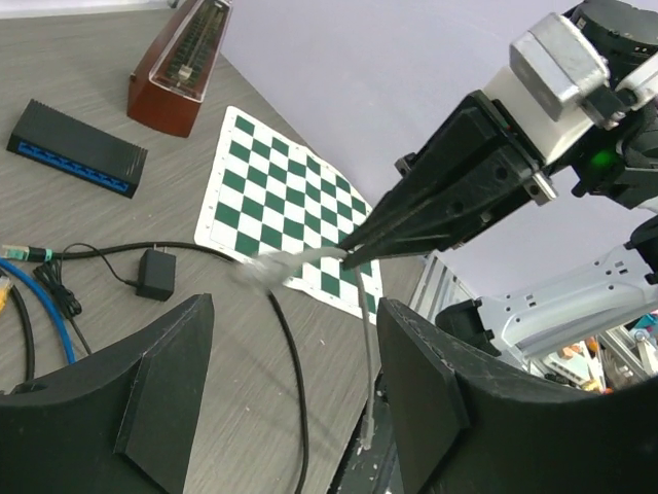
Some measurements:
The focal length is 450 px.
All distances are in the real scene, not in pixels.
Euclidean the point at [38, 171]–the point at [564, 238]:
85.1cm
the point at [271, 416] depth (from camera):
50.1cm
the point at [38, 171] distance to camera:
47.5cm
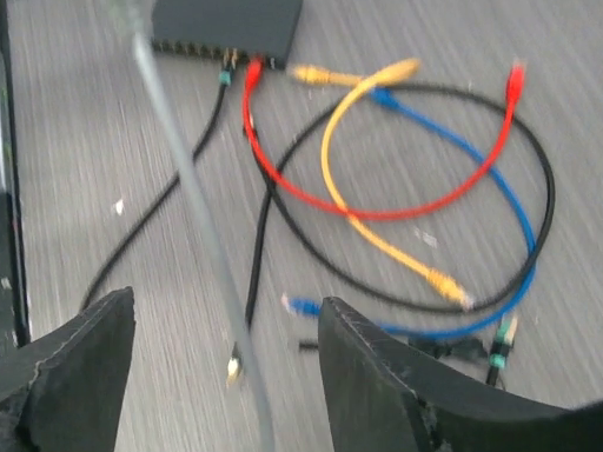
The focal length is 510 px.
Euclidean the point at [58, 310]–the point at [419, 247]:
33.8cm
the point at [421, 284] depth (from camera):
46.7cm
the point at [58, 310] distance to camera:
44.5cm
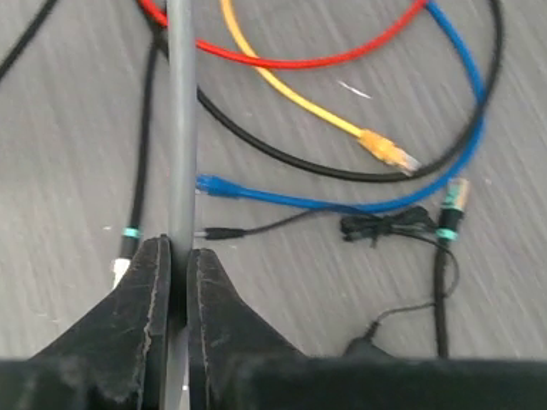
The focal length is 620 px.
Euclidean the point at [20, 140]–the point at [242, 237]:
17.1cm
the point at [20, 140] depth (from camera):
41.5cm
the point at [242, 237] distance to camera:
41.9cm
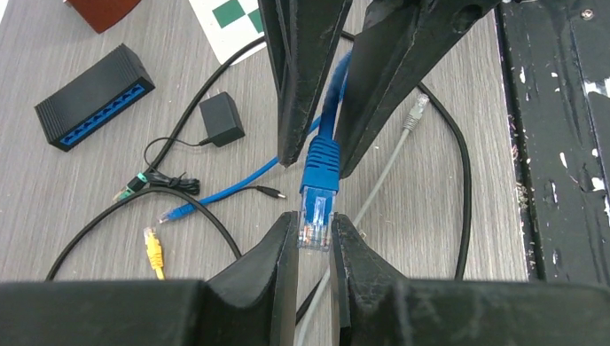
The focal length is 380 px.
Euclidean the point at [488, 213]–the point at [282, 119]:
26.8cm
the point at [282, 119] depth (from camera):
15.4cm
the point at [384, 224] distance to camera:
36.6cm
